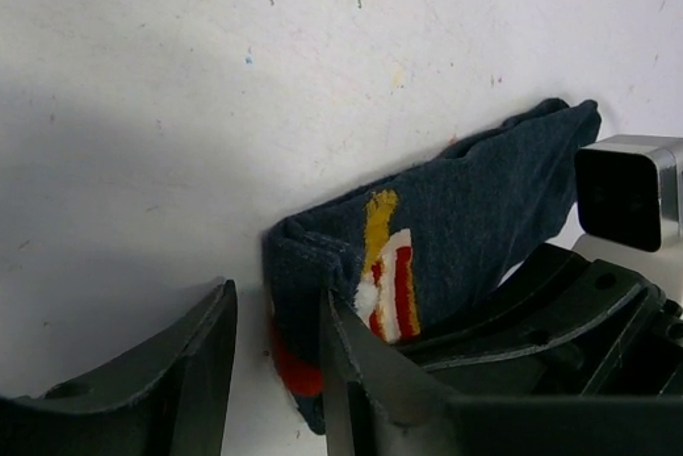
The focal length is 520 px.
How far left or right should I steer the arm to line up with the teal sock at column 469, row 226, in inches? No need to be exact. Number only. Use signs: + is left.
-3
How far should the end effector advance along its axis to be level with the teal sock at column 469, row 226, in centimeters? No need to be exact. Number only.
6
